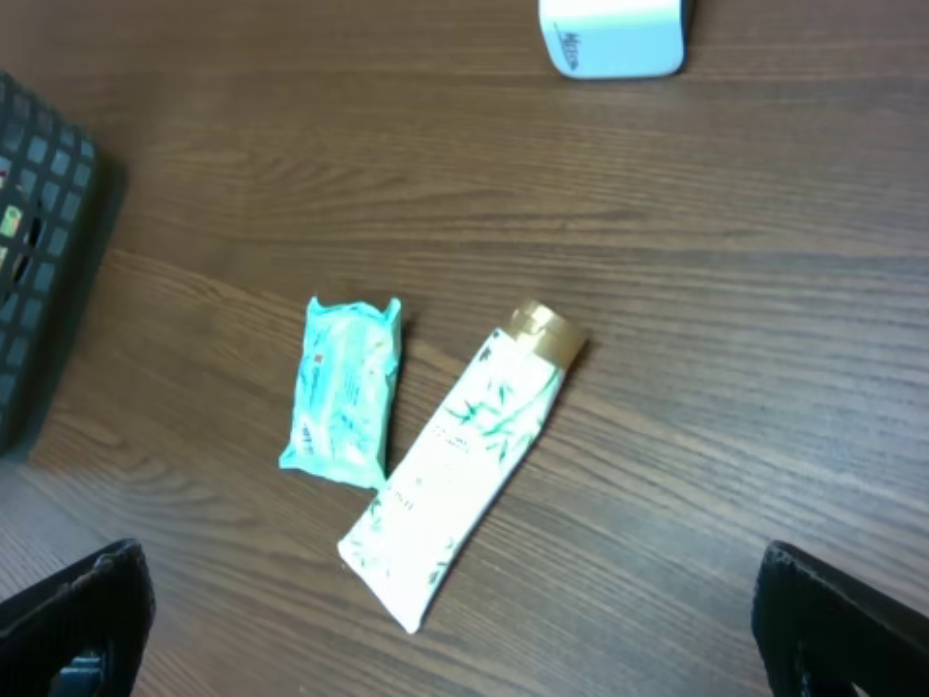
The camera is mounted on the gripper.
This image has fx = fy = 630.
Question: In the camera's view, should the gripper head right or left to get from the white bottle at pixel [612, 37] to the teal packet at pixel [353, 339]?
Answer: Left

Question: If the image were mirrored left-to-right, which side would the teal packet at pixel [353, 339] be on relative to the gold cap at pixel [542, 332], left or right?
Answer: Right

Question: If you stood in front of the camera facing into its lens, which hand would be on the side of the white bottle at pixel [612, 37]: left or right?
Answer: Left

